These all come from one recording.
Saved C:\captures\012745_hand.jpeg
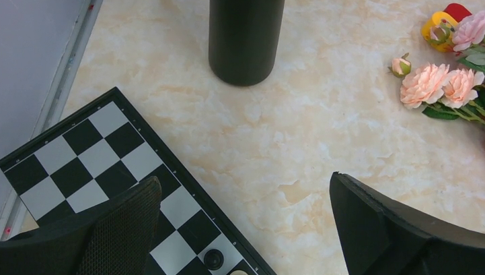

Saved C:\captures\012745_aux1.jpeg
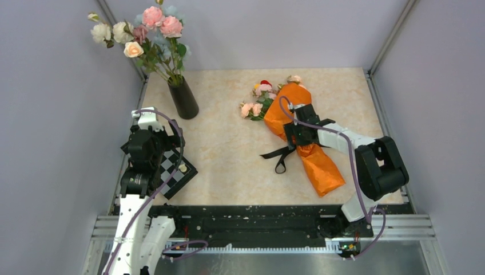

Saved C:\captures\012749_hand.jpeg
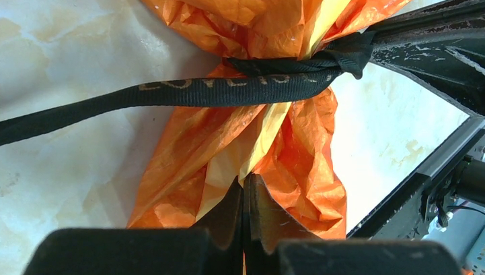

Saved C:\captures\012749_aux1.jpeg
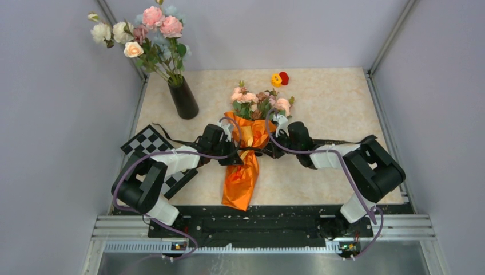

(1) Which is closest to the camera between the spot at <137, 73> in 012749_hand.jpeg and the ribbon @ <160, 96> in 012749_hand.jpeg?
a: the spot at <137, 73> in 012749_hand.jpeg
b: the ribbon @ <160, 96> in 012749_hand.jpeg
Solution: b: the ribbon @ <160, 96> in 012749_hand.jpeg
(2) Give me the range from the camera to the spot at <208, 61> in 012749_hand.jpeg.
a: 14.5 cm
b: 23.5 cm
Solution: a: 14.5 cm
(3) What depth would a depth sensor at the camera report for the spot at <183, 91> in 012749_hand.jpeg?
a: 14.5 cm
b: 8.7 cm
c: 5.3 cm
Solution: b: 8.7 cm
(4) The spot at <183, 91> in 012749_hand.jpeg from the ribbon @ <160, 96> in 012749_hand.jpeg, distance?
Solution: 0.8 cm
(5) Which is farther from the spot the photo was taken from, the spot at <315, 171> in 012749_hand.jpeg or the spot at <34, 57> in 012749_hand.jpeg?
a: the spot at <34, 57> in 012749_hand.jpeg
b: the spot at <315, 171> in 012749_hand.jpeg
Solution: b: the spot at <315, 171> in 012749_hand.jpeg
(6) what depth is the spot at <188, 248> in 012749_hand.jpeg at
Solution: 3.2 cm
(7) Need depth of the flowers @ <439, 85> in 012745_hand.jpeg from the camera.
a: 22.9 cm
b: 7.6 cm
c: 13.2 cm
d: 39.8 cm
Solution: d: 39.8 cm
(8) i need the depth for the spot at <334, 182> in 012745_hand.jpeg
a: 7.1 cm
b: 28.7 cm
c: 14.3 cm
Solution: c: 14.3 cm
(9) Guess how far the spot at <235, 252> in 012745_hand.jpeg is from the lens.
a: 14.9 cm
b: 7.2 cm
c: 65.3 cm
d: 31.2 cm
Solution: d: 31.2 cm
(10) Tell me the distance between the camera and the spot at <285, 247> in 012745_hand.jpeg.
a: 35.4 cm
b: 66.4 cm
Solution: a: 35.4 cm
